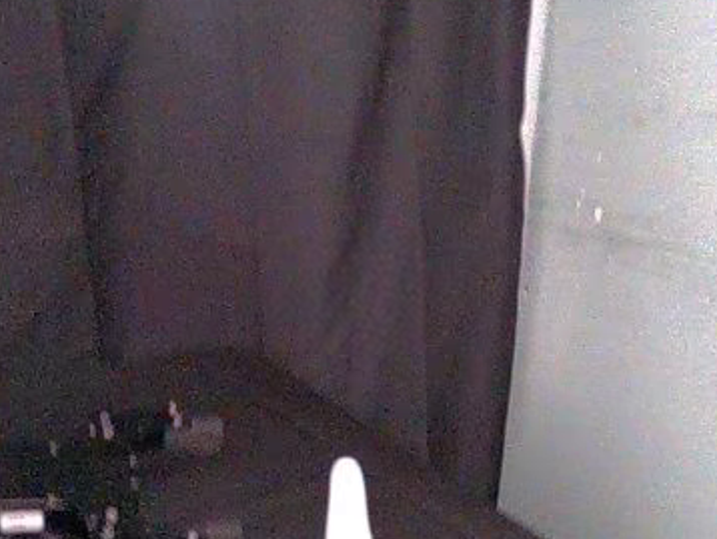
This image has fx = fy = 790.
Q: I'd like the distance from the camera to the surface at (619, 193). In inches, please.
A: I'd estimate 33.8 in.
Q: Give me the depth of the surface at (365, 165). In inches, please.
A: Roughly 36.4 in from the viewpoint.
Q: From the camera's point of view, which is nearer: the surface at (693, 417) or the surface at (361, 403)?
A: the surface at (693, 417)
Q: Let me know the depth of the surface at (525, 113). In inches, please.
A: 36.4 in or so.
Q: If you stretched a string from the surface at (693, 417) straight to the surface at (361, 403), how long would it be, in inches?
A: Close to 15.2 in.
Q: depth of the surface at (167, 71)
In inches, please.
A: I'd estimate 32.4 in.
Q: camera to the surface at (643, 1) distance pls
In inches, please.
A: Estimated at 31.9 in.
